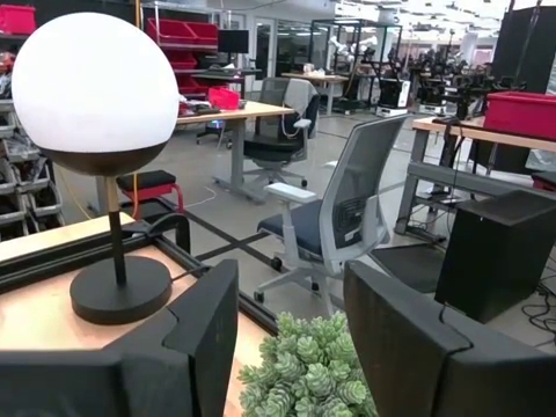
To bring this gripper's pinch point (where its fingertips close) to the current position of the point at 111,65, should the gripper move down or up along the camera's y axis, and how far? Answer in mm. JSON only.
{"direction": "up", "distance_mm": 180}

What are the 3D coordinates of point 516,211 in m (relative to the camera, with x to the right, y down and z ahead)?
(1.117, 0.014, 1.820)

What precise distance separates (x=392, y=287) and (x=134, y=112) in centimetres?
40.7

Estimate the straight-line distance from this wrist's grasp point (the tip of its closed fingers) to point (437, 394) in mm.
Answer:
54

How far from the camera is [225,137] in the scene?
4.693m

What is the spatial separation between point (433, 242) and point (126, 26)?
2577 mm

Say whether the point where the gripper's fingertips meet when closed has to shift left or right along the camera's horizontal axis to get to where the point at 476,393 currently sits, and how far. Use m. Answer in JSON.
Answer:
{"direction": "right", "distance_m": 0.025}

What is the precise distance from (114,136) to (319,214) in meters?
1.275

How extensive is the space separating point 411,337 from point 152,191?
2516 millimetres

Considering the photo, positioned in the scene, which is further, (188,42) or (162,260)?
(188,42)

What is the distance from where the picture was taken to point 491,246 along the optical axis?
1.730 metres

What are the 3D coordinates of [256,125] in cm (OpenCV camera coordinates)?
(-19.6, -73.5, 331.3)

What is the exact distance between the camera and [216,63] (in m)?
4.882

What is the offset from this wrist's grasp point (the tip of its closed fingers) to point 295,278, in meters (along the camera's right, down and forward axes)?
(0.086, 0.343, 1.829)

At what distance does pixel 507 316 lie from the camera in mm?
2000

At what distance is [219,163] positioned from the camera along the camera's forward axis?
3.926m

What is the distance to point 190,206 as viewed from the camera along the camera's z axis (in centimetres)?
291.6

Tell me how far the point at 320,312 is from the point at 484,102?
1737 millimetres

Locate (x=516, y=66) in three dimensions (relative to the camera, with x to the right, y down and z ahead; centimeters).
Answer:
(232.3, -139.1, 379.2)

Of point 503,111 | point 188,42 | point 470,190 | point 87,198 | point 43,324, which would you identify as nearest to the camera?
point 43,324

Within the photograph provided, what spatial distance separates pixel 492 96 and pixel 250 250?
1.645m

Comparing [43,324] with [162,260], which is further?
[162,260]

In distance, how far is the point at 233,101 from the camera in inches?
109.27

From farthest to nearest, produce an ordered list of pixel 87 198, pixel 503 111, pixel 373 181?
1. pixel 87 198
2. pixel 503 111
3. pixel 373 181

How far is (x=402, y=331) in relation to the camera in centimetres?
7.3

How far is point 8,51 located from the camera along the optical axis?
1698 millimetres
